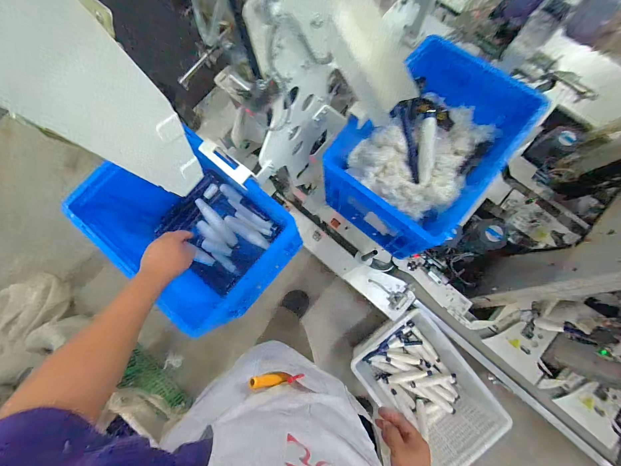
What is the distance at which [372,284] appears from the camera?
1091 mm

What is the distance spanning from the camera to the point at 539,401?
990 mm

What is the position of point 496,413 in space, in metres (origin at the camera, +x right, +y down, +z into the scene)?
(0.685, 0.664, 0.973)

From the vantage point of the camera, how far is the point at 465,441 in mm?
1025

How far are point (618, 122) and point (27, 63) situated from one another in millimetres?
1589

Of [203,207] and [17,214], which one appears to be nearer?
[203,207]

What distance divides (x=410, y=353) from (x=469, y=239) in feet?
1.851

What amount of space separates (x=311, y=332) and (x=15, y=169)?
2003mm

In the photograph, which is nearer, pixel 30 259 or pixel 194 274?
pixel 194 274

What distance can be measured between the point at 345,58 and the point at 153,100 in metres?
0.356

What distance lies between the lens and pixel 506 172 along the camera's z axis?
1085mm

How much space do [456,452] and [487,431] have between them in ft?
0.507

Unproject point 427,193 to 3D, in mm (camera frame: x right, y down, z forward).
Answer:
(275, -92, 622)

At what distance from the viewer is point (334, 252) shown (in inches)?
44.42

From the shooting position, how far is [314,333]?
4.160 feet

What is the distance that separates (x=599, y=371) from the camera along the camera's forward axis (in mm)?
862

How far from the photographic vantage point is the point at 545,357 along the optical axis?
1.014m

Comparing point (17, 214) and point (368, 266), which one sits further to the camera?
point (17, 214)

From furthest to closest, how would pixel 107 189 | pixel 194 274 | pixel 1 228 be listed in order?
pixel 1 228 → pixel 194 274 → pixel 107 189

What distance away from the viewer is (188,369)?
1.306 m

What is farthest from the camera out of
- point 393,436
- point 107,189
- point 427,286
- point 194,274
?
point 427,286

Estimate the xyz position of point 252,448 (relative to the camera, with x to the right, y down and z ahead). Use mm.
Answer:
(-50, 185, 227)

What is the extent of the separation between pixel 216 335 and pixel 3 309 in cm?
97.2
